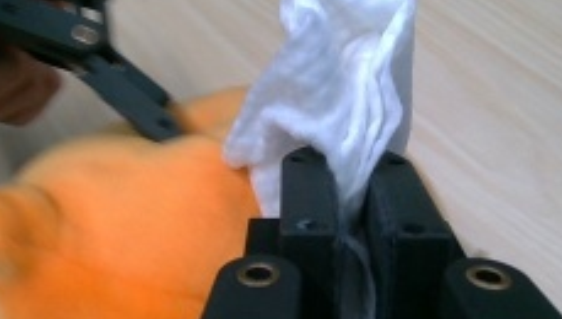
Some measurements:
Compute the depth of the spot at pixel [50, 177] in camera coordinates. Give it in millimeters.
I'd estimate 138 mm.
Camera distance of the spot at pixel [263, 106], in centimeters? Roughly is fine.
Looks like 11 cm.
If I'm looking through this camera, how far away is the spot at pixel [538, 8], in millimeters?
The depth is 284 mm.
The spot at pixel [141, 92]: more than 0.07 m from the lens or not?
Yes.
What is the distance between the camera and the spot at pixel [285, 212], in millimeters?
Approximately 80 mm.
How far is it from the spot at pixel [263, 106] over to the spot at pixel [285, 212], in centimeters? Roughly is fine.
~3 cm
